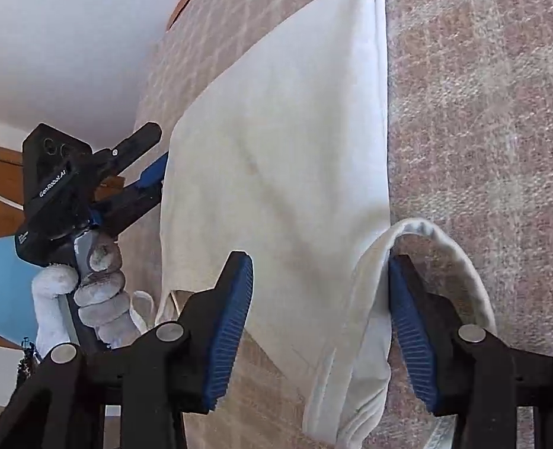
Of the spot at pixel (69, 141) and the cream camisole at (288, 164), the more distant from the viewpoint is the spot at pixel (69, 141).
Measured from the camera, the spot at pixel (489, 38) is nine centimetres away.
The distance from the camera to the spot at pixel (66, 247) is twenty-eight centimetres.
Measured from the camera, the spot at pixel (115, 129) is one hundred thirty-two centimetres away.
The spot at pixel (106, 224) has a depth from the camera of thirty-two centimetres.
Of the spot at pixel (174, 21) and the spot at pixel (383, 119), the camera is farther from the spot at pixel (174, 21).
